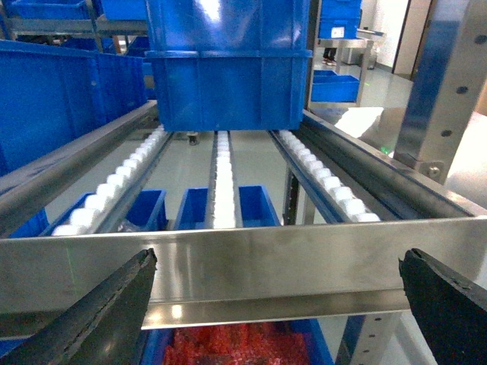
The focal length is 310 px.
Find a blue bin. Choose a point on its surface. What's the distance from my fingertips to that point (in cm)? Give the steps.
Where the fingertips would meet: pixel (276, 258), depth ≈ 10.1 cm
Blue bin: pixel (217, 90), depth ≈ 65.0 cm
Ahead = object depth - fingertip depth = 65.0 - 10.1 = 54.9 cm
Right of the fingertips ≈ -7.7 cm
Down from the fingertips ≈ -23.3 cm
Distance = √(ahead² + right² + down²) = √(54.9² + (-7.7)² + (-23.3)²) = 60.1 cm
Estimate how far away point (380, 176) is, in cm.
40.5
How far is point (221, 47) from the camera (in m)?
0.612
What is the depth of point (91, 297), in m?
0.073
